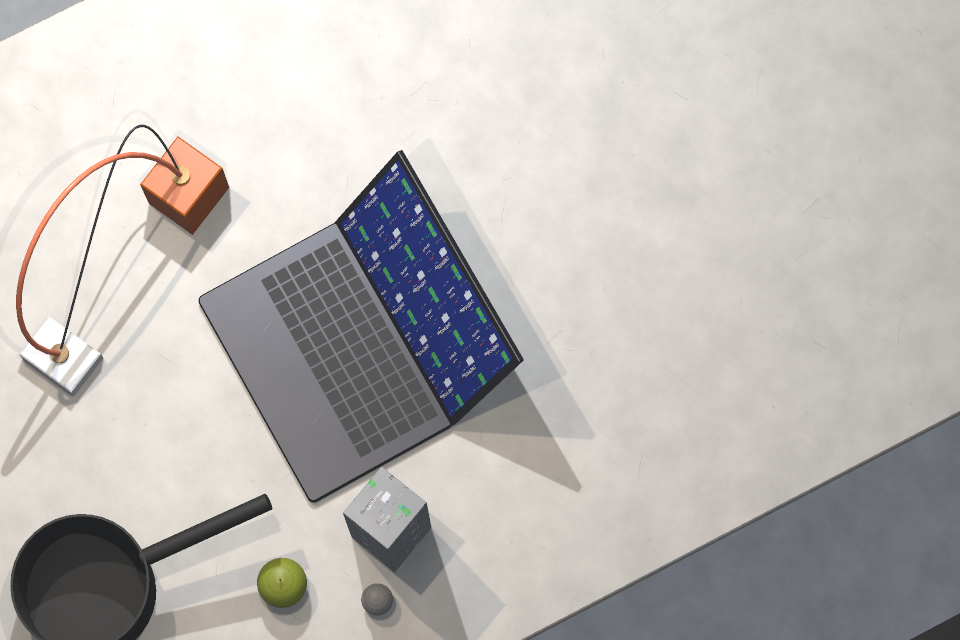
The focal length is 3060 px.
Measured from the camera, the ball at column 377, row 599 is 12.4 ft away.
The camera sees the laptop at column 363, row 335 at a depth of 12.7 ft.
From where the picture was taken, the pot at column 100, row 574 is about 12.5 ft away.
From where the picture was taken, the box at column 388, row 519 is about 11.9 ft away.
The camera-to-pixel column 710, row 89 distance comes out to 13.0 ft.
